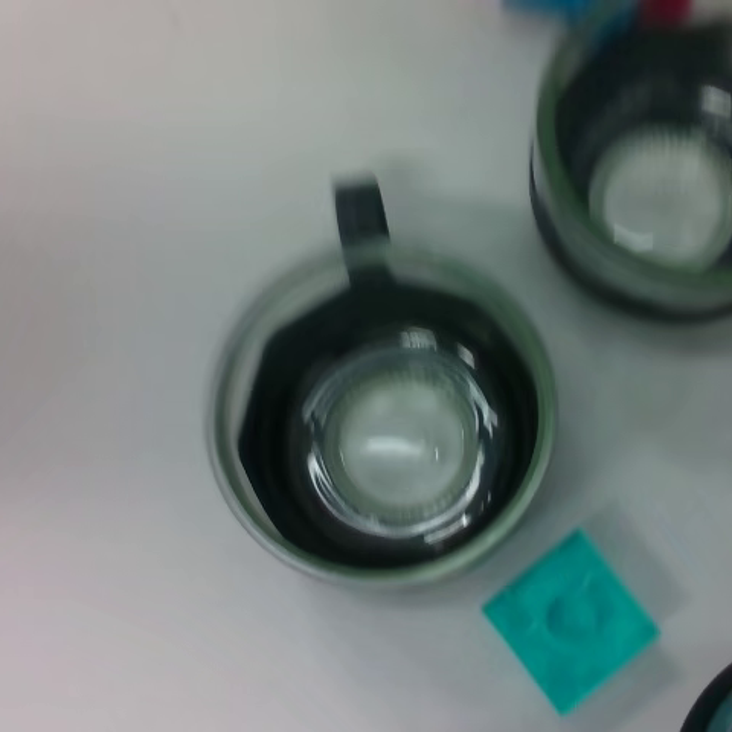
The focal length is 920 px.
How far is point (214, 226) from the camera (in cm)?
25.6
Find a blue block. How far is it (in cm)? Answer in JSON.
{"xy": [574, 626], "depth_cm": 23.1}
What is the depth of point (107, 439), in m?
0.246
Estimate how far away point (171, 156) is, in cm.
25.9
